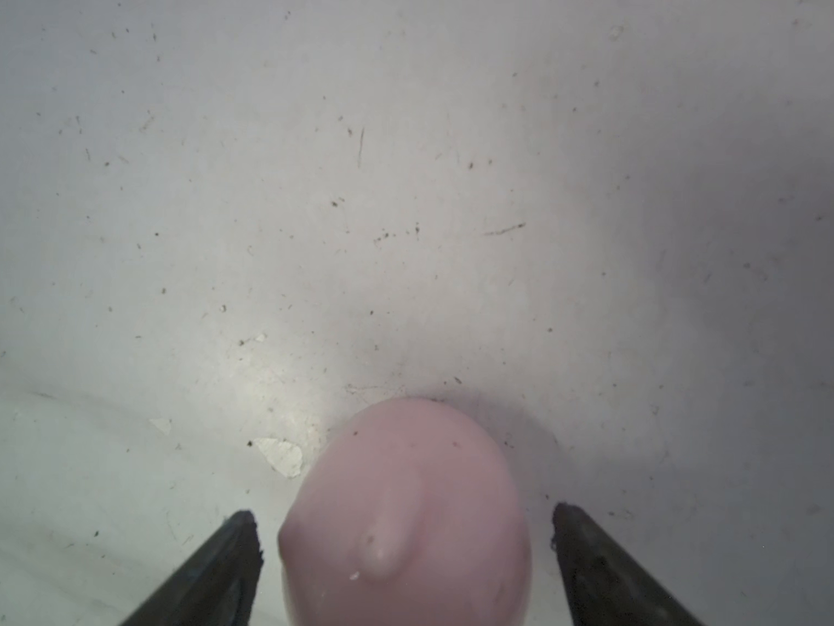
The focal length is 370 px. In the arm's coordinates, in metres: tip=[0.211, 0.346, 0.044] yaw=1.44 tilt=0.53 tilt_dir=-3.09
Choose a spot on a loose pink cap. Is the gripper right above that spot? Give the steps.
Loose pink cap: at (403, 533)
Going straight down, the gripper lands at: (405, 529)
Gap right in the picture: about 0.002 m
Gap up in the picture: about 0.009 m
Picture right, in the arm's axes = (cos(yaw), sin(yaw)) = (cos(1.44), sin(1.44)) = (0.130, 0.991)
Picture up, in the arm's axes = (-sin(yaw), cos(yaw)) = (-0.991, 0.130)
Move = gap right * picture right + gap up * picture up = 0.002 * (0.130, 0.991) + 0.009 * (-0.991, 0.130) = (-0.009, 0.003) m
New position = tip + move = (0.211, 0.346) + (-0.009, 0.003) = (0.202, 0.349) m
Distance to move = sqrt((-0.009)^2 + 0.003^2) = 0.009 m
Lined up (within 0.02 m)? 0.009 < 0.02, so yes
